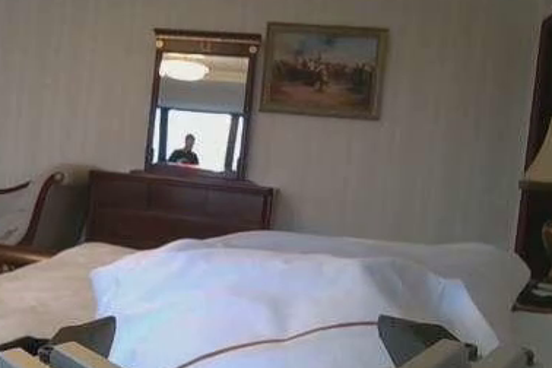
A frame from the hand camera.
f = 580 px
Give your best guess for how wide the framed painting at pixel x=323, y=70 is. In m, please. Round it.
Answer:
approx. 0.8 m
